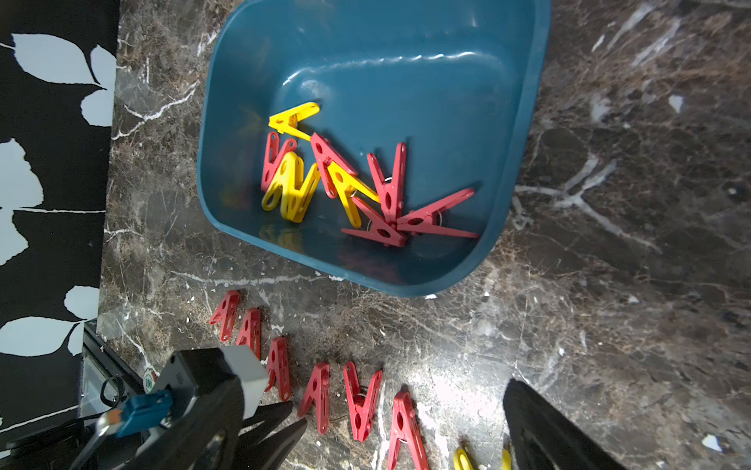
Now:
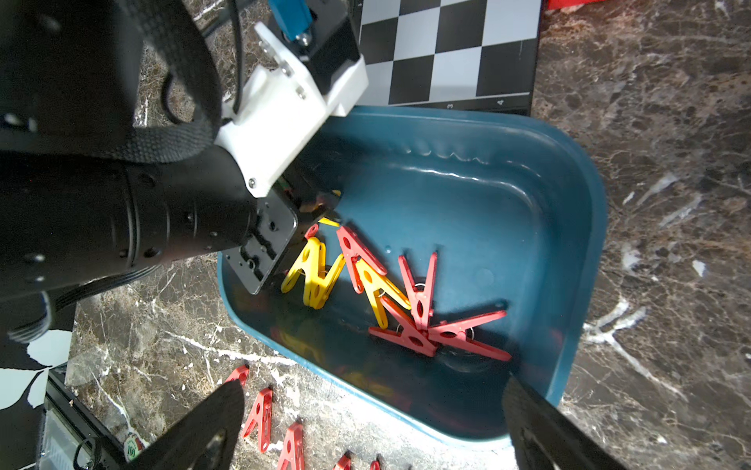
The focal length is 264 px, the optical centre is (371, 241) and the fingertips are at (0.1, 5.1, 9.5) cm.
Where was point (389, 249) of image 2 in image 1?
[361, 152]
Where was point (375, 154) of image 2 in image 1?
[346, 53]
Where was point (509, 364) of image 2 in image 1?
[473, 240]
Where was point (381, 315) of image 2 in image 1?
[353, 215]
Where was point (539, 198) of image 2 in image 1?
[506, 61]
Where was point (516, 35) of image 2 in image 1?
out of view
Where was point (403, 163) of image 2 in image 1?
[373, 56]
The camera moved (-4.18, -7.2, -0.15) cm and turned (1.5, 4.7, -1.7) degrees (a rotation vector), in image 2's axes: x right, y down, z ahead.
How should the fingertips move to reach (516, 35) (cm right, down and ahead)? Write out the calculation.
Same point in image 1: out of view, so can't triangulate
Estimated depth ≈ 16.9 cm
Right of the camera ≈ 9.3 cm
Down from the camera ≈ -12.3 cm
Offset = (right, down, depth) − fingertips = (9.3, -12.3, 16.9) − (0.1, 5.1, 9.5) = (9.2, -17.4, 7.4) cm
Would closing now pinch that exact spot? no
